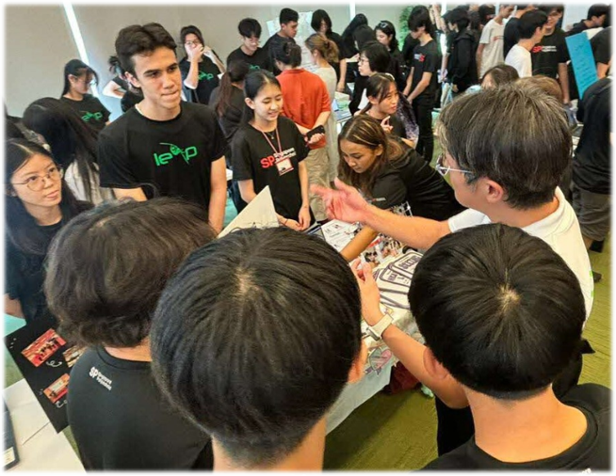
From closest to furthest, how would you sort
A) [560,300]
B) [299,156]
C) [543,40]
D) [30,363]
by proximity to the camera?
1. [560,300]
2. [30,363]
3. [299,156]
4. [543,40]

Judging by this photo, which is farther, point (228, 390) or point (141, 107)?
point (141, 107)

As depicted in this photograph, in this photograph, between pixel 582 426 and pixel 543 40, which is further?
pixel 543 40

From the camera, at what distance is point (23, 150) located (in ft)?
4.61

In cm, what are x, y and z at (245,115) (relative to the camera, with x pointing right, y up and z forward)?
(-31, 61, 207)

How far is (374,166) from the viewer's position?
176 centimetres

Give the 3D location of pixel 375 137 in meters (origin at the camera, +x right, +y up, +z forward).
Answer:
(0.28, 0.42, 1.74)

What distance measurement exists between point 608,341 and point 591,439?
1913mm

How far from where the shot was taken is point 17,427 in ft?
3.62

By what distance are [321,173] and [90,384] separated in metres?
2.37

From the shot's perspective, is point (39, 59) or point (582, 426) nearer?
point (582, 426)

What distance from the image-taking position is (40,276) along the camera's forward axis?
1396mm

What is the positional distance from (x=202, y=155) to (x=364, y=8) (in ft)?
13.6

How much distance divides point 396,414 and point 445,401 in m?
1.02

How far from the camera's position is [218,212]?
5.94ft

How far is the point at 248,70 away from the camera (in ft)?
9.24

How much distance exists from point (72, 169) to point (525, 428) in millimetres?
2177

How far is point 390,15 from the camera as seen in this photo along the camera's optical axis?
4.65 metres

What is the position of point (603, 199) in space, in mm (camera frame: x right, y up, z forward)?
(1682, 217, 2373)

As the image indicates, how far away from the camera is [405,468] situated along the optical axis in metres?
1.59

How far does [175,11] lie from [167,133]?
126 inches

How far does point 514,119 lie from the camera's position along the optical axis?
92cm

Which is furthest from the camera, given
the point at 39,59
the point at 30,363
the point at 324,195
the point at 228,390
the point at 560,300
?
the point at 39,59
